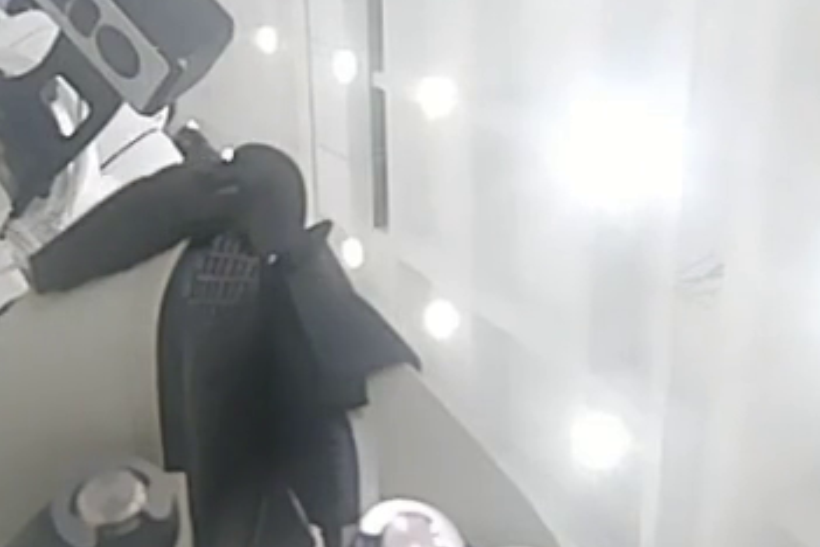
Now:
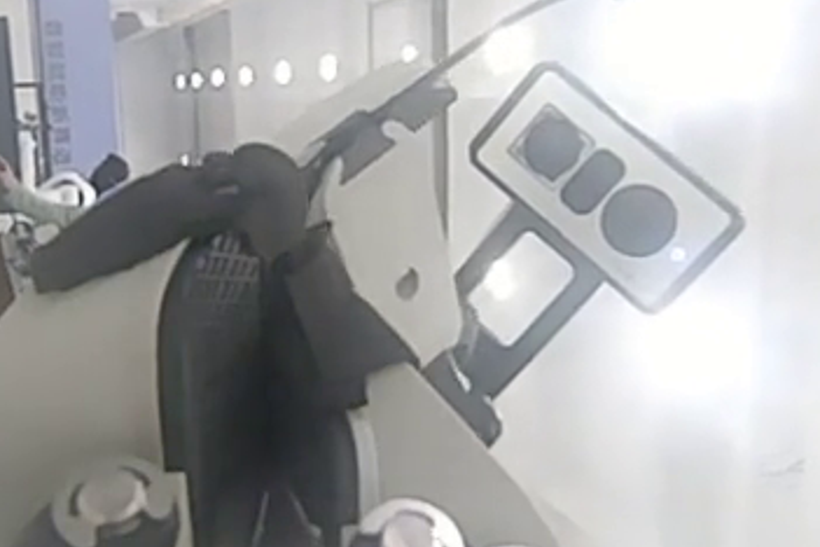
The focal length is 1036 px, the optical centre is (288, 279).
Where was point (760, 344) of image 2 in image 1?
[682, 152]
